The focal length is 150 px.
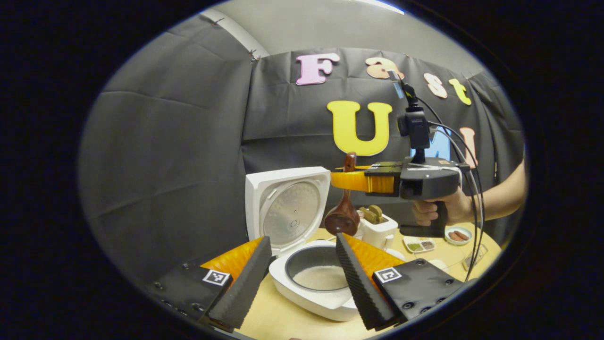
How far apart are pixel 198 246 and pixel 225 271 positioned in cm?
69.3

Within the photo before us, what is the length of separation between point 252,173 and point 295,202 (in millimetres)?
569

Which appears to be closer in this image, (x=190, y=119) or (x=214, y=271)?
(x=214, y=271)

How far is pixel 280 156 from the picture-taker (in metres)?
0.83

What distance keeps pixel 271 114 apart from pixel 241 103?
220 millimetres

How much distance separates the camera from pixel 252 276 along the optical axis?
0.08 m

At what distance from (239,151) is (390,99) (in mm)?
949

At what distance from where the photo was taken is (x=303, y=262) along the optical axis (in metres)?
0.41

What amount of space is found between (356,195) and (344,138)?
1.152 ft

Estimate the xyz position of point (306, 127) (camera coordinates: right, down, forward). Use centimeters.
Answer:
(2.7, -28.0, 78.3)

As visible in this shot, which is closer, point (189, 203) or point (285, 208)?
point (285, 208)

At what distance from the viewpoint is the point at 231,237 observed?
0.71 m

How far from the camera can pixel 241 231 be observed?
0.79 m

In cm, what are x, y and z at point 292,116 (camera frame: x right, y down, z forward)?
(-5.1, -36.0, 79.4)

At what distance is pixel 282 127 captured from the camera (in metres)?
0.81

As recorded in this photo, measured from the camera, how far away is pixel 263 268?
0.10 meters

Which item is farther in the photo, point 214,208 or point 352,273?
point 214,208

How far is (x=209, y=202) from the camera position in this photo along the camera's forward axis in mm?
614

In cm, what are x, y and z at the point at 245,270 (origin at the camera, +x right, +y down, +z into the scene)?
(-3.9, 7.7, 7.9)

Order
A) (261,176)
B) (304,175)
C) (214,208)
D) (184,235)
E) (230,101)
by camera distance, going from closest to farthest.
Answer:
(261,176) < (304,175) < (184,235) < (214,208) < (230,101)

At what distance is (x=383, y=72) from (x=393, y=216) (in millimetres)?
1012

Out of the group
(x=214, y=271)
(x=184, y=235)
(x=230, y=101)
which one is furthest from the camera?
(x=230, y=101)

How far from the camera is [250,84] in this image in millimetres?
828
